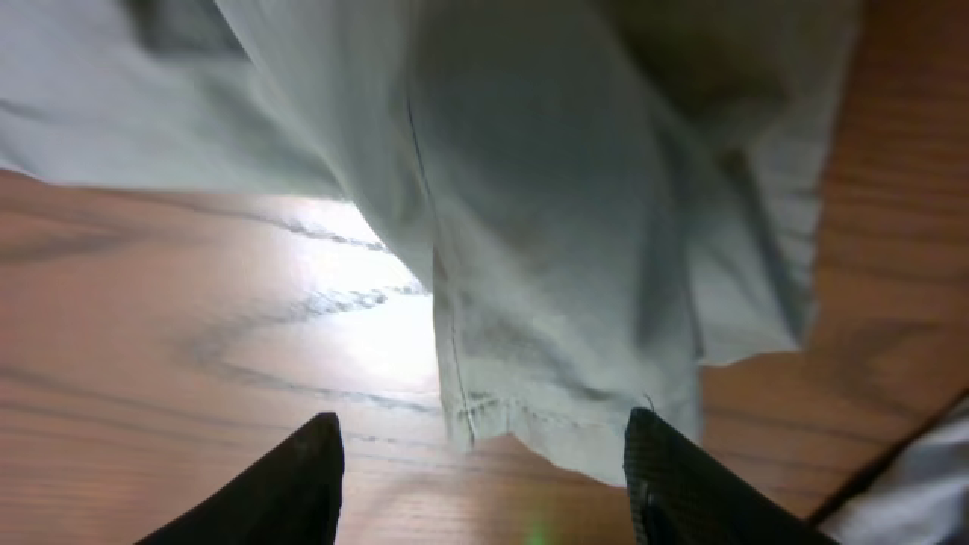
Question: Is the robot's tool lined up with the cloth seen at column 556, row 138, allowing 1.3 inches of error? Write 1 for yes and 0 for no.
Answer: 0

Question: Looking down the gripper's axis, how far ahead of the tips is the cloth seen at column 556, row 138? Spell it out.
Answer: Two inches.

